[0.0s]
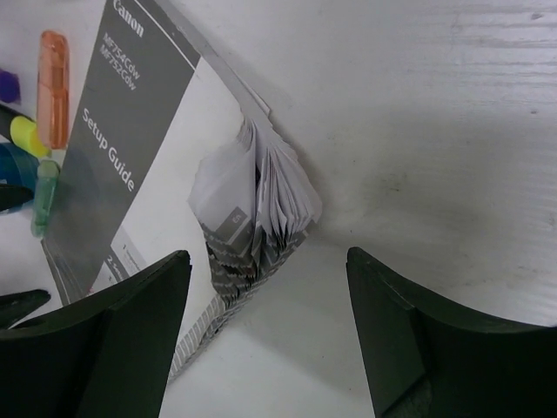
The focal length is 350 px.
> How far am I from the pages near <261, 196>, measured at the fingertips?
About 31 millimetres.
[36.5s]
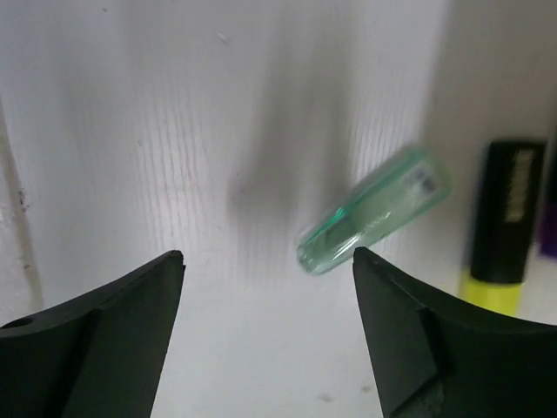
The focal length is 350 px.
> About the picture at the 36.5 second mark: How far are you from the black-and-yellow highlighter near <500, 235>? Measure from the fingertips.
About 114 millimetres.
